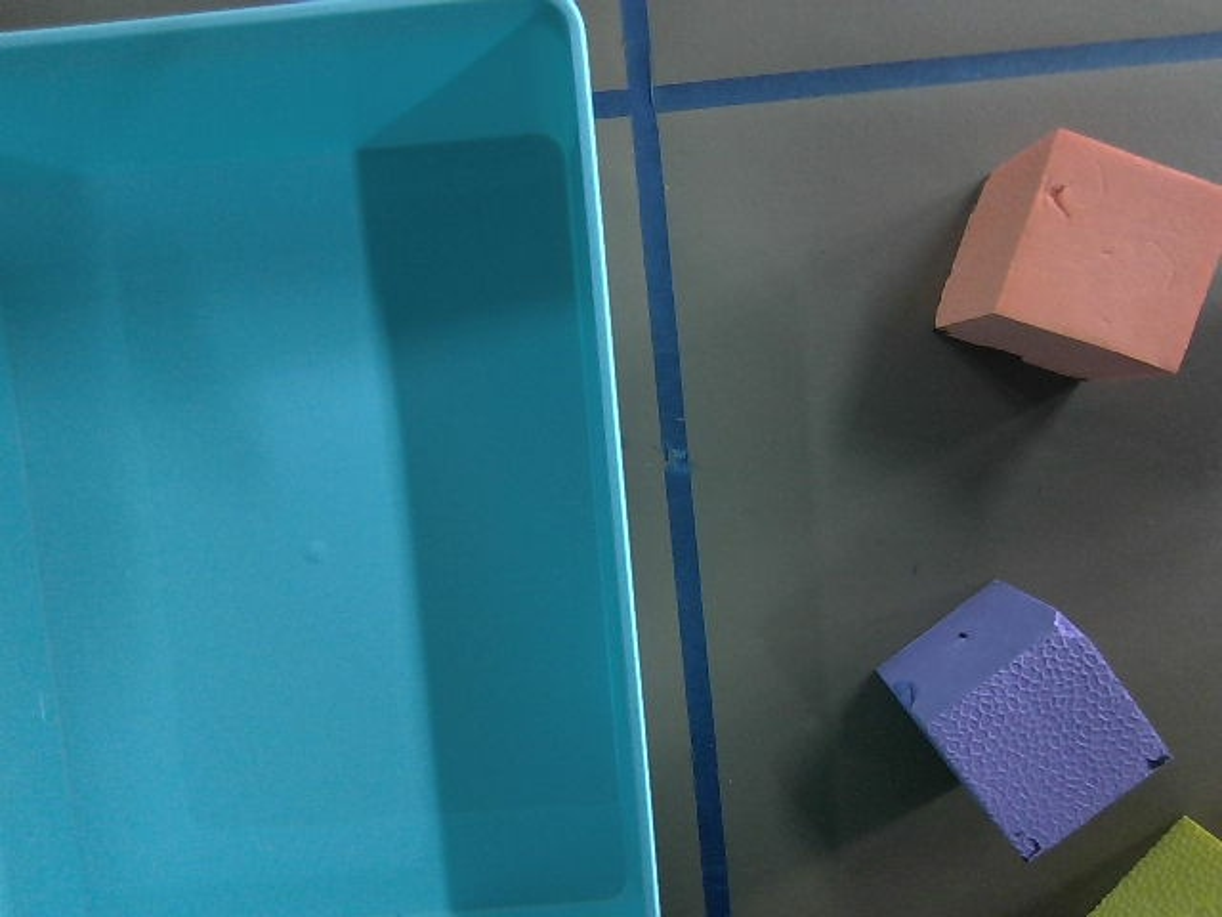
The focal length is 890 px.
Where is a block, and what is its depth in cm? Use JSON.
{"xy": [1012, 692], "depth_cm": 29.7}
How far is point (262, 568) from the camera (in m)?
0.349
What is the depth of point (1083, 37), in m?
0.332
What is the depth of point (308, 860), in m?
0.359
